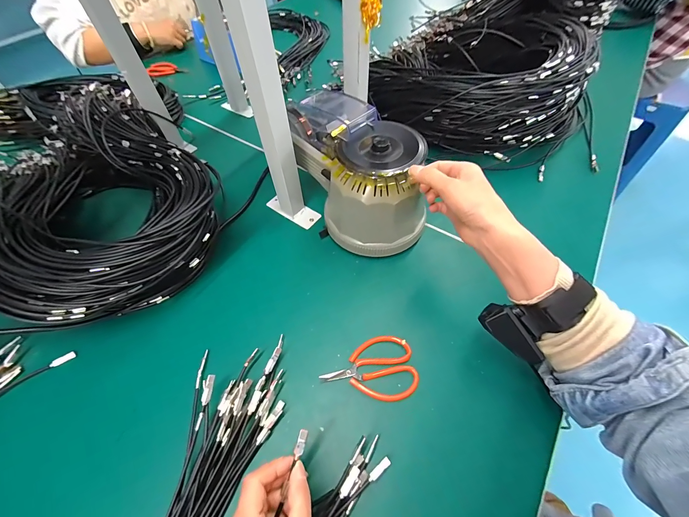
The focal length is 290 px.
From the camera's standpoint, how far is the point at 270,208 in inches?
20.25

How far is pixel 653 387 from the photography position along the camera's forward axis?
225mm

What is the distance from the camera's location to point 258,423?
1.061 feet

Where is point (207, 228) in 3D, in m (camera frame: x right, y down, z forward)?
(-0.222, -0.050, 0.472)

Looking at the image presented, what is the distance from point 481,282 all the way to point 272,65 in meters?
0.38

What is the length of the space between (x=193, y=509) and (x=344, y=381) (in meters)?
0.19

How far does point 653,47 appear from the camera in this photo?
111.3cm

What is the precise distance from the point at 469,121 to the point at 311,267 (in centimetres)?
38.1

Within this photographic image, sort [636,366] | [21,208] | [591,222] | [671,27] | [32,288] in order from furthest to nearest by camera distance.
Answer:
[671,27]
[591,222]
[21,208]
[32,288]
[636,366]

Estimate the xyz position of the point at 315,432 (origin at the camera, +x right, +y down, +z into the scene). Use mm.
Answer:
(-33, 197, 327)

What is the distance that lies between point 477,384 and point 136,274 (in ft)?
1.37

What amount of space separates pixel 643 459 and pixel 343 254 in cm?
36.5

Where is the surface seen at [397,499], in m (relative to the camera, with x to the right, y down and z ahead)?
(0.055, 0.247, 0.296)

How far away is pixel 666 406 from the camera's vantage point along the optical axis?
9.05 inches

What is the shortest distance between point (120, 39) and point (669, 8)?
1.69m

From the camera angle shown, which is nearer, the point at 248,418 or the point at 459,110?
the point at 248,418

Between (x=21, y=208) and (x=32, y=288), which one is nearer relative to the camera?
(x=32, y=288)

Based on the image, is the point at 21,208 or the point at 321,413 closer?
the point at 321,413

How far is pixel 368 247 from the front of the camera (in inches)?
16.99

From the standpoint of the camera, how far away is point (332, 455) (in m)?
0.32

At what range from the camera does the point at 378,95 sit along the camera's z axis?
1.990ft

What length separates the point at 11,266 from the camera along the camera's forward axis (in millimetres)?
308

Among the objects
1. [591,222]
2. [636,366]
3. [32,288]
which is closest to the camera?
[636,366]
